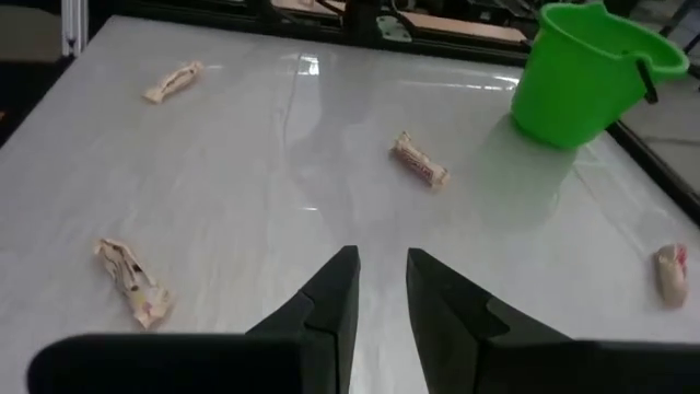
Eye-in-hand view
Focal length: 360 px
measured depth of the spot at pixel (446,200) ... 0.363 m
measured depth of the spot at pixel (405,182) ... 0.371 m
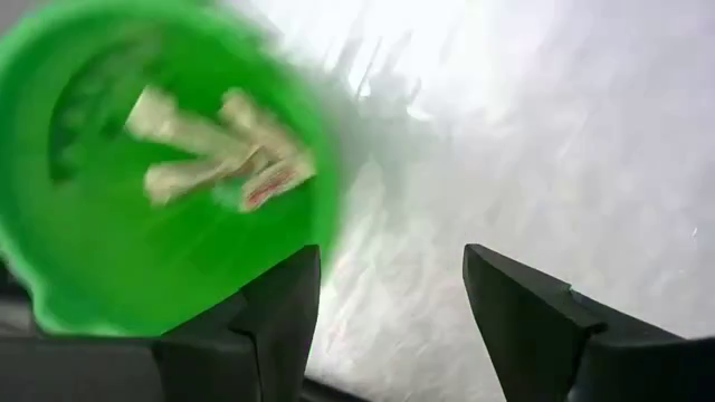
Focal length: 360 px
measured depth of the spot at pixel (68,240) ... 0.185 m
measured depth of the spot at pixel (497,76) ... 0.257 m
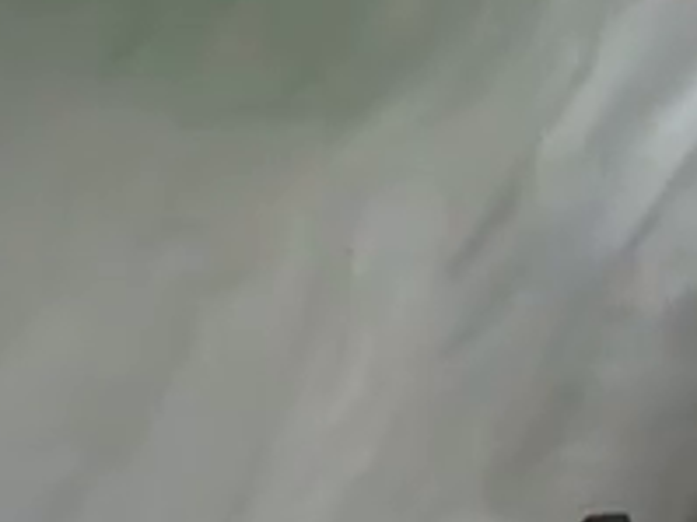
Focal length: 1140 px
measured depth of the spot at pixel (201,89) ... 0.159 m
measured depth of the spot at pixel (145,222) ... 0.164 m
